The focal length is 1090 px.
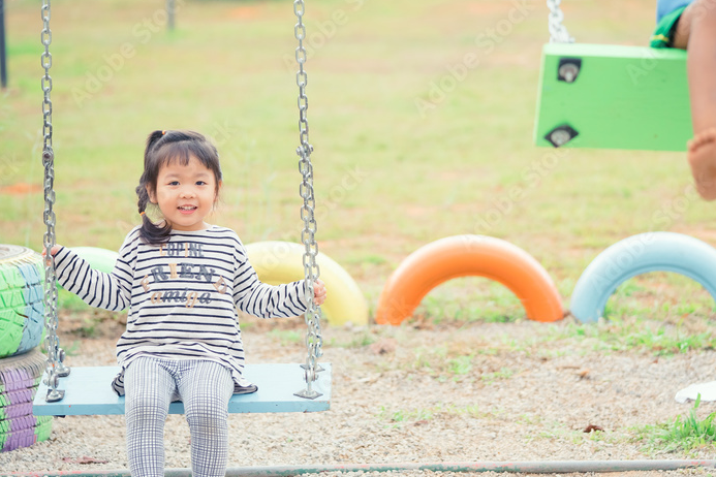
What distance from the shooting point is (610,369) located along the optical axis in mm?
4780

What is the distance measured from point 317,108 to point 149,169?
32.5ft

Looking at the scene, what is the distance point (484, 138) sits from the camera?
11285mm

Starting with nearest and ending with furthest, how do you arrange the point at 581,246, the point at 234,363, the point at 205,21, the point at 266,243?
1. the point at 234,363
2. the point at 266,243
3. the point at 581,246
4. the point at 205,21

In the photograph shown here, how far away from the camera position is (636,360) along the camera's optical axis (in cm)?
488

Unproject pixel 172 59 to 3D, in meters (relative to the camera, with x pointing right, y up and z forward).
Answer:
(-2.91, 2.81, 17.17)

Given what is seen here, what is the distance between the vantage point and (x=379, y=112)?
42.2 ft

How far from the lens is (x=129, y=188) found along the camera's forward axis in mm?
9056

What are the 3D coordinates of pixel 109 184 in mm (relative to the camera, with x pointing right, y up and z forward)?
(-2078, 454, 9205)

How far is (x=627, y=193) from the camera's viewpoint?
883 cm

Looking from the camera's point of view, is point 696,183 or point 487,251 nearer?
point 696,183

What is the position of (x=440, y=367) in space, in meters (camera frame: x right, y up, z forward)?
(0.38, -0.58, 4.96)

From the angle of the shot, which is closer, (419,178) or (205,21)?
(419,178)

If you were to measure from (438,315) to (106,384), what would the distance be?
2.81 meters

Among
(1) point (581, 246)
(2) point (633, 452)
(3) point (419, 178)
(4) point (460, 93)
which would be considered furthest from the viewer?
(4) point (460, 93)

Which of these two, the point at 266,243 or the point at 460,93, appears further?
the point at 460,93

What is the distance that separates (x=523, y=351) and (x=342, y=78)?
10.5 m

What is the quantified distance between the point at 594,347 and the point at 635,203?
366 centimetres

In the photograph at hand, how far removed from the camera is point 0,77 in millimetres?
13158

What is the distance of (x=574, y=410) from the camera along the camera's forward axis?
14.4 feet

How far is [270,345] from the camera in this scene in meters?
5.45

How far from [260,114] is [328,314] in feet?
23.9

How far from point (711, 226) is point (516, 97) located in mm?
5974
